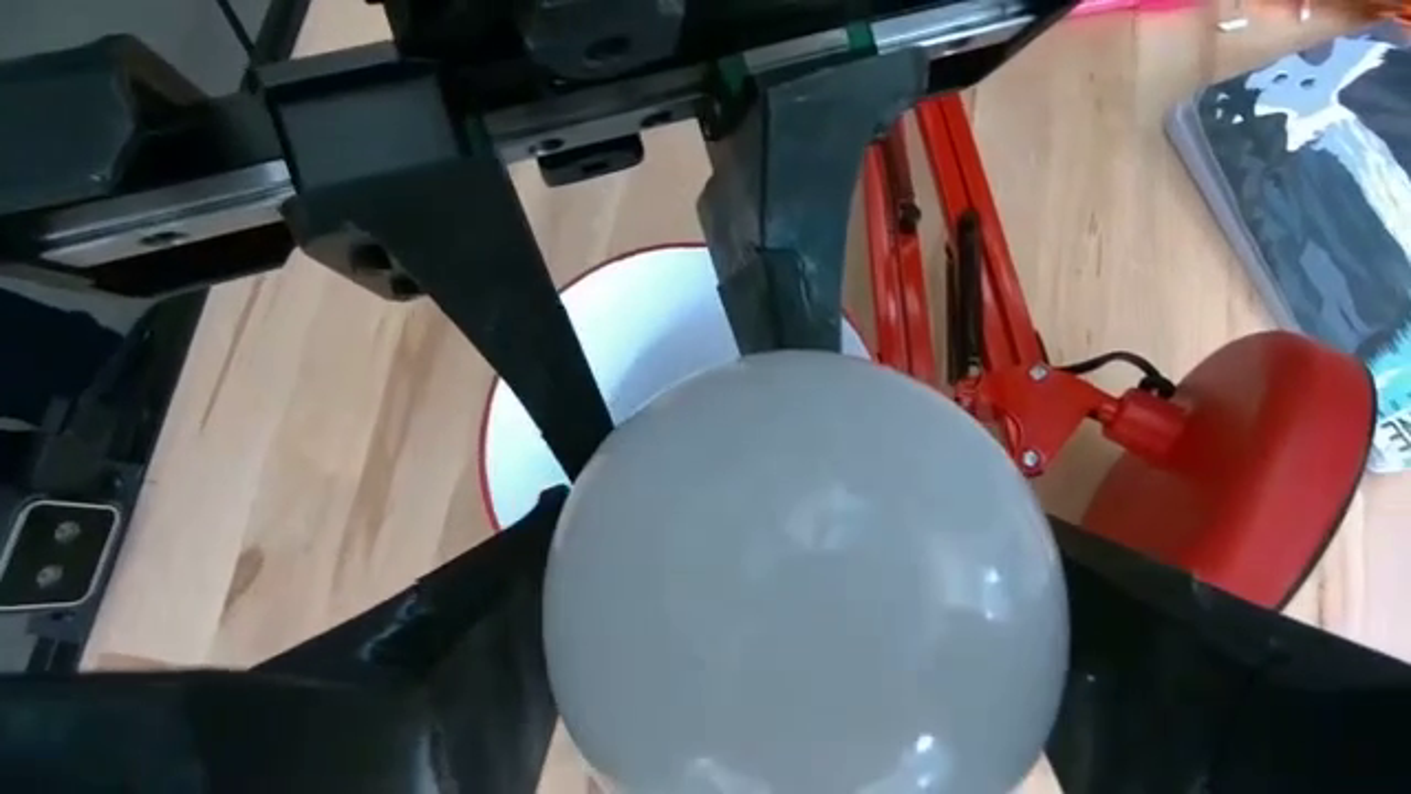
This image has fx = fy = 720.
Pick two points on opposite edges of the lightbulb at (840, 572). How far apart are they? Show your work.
True size ~ 5.5 cm
Opposite edges: (547, 572), (1059, 572)
Size in the image = 1059 - 547 = 512 px
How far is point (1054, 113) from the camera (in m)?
0.388
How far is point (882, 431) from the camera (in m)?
0.074
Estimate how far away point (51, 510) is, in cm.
28.4
